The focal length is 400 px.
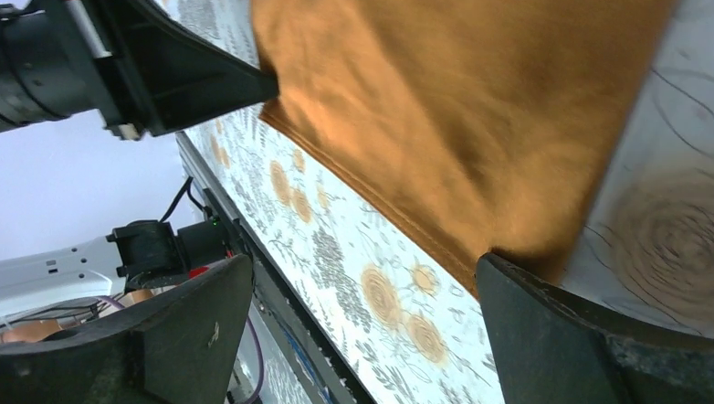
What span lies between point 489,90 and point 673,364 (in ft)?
0.323

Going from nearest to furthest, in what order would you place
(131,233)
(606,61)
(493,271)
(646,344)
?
(646,344) → (606,61) → (493,271) → (131,233)

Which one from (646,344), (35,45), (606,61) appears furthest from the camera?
(35,45)

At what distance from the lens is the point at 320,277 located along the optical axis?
325 millimetres

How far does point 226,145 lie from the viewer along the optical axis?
1.518 ft

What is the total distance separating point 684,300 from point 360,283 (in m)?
0.186

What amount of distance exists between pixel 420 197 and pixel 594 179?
78 millimetres

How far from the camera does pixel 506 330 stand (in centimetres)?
11.4

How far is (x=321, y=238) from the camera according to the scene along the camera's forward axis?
298mm

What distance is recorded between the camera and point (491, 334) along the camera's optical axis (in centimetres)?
12.7

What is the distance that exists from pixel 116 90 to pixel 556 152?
234 mm

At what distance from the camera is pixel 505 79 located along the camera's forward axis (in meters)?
0.124

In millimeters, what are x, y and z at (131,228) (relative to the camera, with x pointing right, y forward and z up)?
(-287, 505, -33)

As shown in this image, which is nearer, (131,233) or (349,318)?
(349,318)

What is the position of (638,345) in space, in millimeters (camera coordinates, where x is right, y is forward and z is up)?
(45, 60, -23)

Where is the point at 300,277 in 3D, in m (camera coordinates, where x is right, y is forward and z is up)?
(-0.052, 0.369, -0.071)

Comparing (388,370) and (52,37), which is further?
(388,370)

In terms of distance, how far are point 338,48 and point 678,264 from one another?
0.166 m

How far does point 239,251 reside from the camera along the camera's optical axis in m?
0.526

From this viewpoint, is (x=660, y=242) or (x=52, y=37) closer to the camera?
(x=660, y=242)

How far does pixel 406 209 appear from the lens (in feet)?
0.621

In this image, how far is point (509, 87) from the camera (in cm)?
12.3

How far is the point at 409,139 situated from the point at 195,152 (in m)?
0.573
